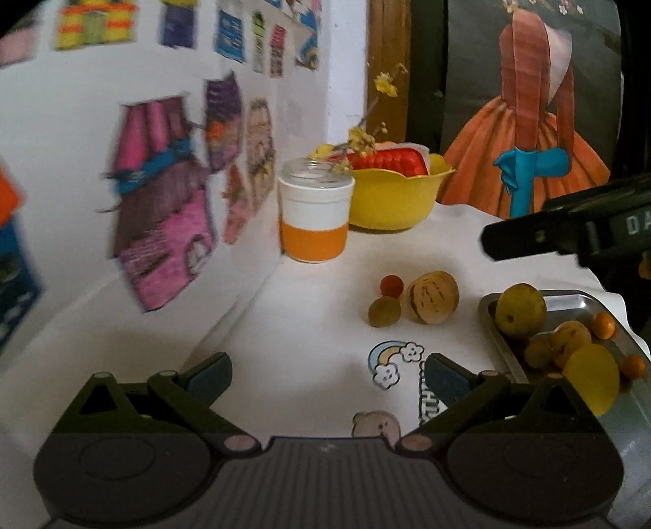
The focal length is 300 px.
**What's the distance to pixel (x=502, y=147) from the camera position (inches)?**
The distance between the lens and pixel (x=502, y=147) is 25.4 in.

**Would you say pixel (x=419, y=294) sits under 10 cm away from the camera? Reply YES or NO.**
NO

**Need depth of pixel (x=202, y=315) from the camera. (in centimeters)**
In camera coordinates, pixel (x=202, y=315) has a depth of 18.8 cm.

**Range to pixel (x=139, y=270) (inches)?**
The camera sees pixel (x=139, y=270) at a depth of 5.2 in.

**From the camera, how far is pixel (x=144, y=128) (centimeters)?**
The camera sees pixel (x=144, y=128) at a depth of 11.0 cm.

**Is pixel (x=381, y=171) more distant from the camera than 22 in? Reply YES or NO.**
NO

